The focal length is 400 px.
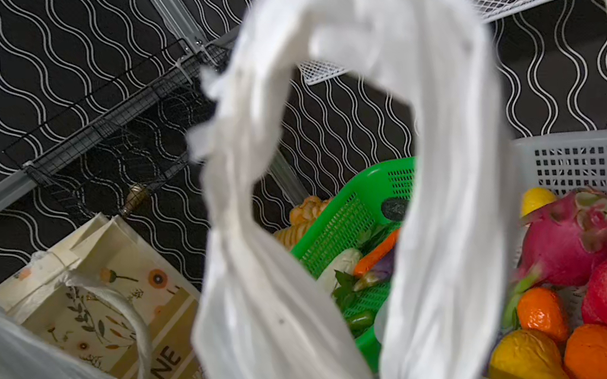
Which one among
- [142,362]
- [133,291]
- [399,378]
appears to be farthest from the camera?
[133,291]

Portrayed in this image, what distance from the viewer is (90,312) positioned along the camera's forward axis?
0.539 metres

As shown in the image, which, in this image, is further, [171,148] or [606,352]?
[171,148]

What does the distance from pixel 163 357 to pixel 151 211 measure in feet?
1.046

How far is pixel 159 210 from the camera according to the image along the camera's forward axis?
0.839 metres

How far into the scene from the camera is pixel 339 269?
0.639 m

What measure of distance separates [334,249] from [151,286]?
0.287 m

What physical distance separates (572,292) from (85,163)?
2.528 feet

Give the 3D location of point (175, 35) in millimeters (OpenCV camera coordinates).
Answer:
(-236, -274, 878)

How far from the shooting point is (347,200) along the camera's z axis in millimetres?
741

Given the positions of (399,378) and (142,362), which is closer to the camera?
(399,378)

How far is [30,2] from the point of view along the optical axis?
0.748 m

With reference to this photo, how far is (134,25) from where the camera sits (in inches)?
33.00

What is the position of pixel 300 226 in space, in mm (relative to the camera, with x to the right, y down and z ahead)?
(0, 78, 877)

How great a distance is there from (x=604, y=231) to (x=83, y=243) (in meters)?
0.594

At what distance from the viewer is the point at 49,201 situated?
736 mm

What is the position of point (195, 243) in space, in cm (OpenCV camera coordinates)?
(-21.2, 10.9, 87.3)

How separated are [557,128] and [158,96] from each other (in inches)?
26.95

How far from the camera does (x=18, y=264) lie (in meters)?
0.704

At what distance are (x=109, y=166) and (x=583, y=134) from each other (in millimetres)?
762

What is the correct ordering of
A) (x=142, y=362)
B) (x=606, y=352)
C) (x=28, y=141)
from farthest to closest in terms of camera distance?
(x=28, y=141), (x=142, y=362), (x=606, y=352)

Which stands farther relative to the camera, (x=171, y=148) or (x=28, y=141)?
(x=171, y=148)

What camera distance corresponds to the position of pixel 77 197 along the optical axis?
29.87 inches
